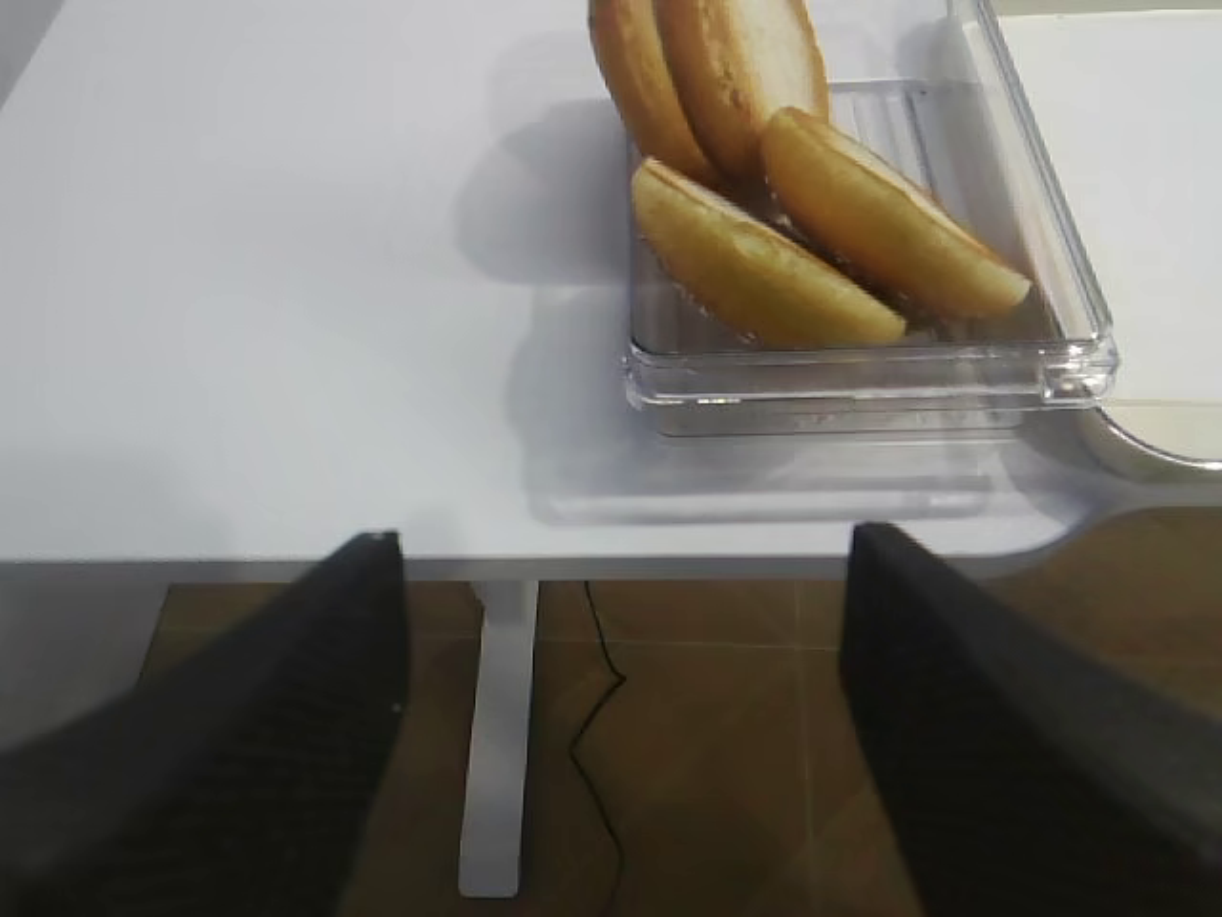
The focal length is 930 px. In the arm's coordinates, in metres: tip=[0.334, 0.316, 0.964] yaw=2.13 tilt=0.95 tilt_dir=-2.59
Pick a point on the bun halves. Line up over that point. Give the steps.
Bun halves: pixel (841, 199)
Where the gripper would land: (612, 832)
Offset right in the picture ≈ 0.066 m
Offset up in the picture ≈ 0.153 m
Picture right, in the arm's axes = (cos(yaw), sin(yaw)) = (cos(2.13), sin(2.13)) = (-0.531, 0.848)
Picture up, in the arm's axes = (-sin(yaw), cos(yaw)) = (-0.848, -0.531)
Move = offset right × picture right + offset up × picture up = 0.066 × (-0.531, 0.848) + 0.153 × (-0.848, -0.531) = (-0.165, -0.025) m
Goal = tip + move = (0.334, 0.316) + (-0.165, -0.025) = (0.169, 0.291) m
Length of the move = √((-0.165)² + (-0.025)²) = 0.167 m
Lined up before moving (within 0.02 m)? 0.167 ≥ 0.02, so no
